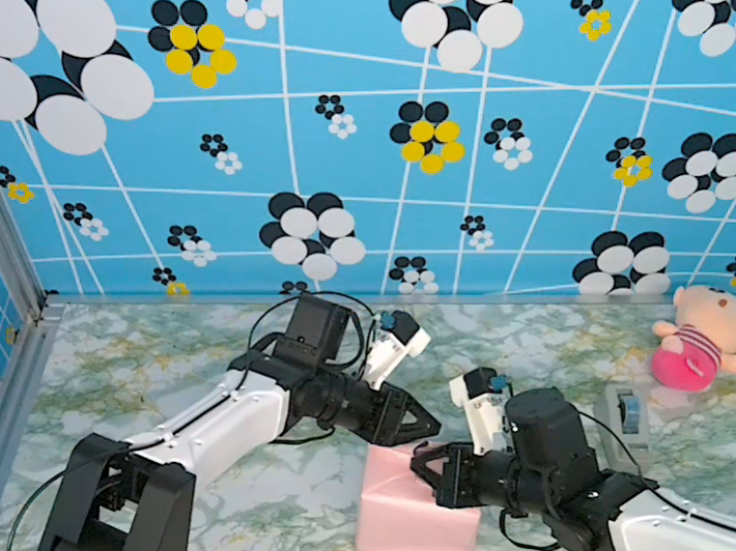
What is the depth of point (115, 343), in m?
1.183
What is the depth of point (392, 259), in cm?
122.0
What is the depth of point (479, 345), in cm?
117.2
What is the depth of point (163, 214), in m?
1.151
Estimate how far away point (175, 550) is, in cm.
55.0
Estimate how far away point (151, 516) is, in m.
0.527
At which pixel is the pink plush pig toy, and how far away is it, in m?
(710, 331), 1.095 m
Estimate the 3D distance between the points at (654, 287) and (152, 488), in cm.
98.5
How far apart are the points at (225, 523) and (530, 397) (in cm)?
45.3
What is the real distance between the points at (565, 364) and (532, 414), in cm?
47.8
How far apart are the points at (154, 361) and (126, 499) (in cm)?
59.5
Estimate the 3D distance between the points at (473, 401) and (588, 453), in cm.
14.4
